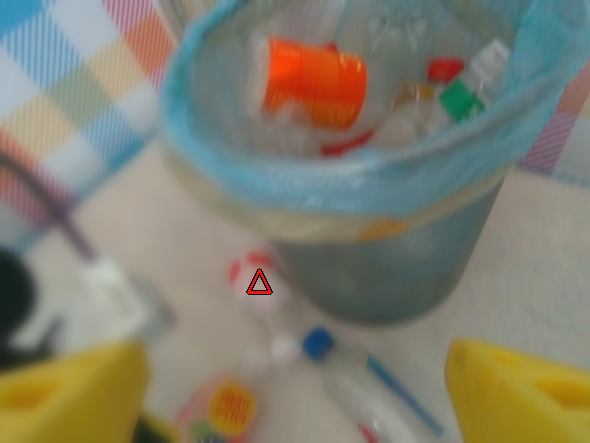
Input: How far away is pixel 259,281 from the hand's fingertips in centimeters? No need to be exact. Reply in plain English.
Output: About 31 centimetres.
